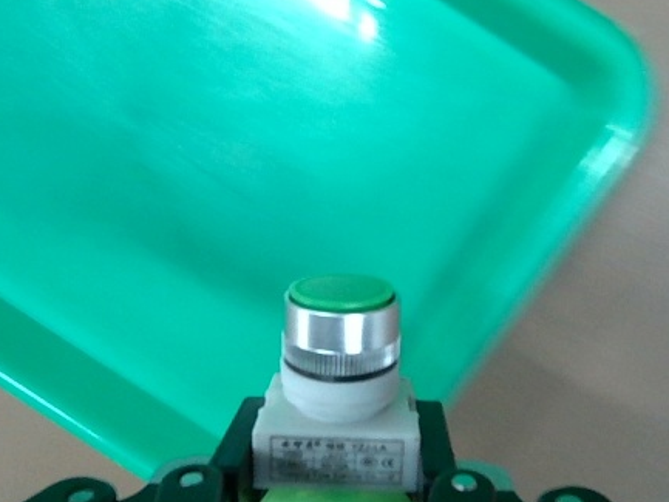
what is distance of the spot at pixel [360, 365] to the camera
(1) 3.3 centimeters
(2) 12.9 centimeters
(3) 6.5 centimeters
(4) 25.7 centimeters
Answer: 2
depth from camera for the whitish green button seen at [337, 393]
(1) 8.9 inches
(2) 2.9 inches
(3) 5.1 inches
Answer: 3
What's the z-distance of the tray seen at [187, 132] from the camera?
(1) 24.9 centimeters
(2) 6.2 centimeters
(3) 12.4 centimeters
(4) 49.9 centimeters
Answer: 1
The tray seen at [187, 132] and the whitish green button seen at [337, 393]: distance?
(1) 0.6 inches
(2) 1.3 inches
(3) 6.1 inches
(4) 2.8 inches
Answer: 3
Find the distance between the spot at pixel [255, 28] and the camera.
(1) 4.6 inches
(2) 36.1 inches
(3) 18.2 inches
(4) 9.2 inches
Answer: 4
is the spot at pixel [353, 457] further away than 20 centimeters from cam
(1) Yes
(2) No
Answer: 2
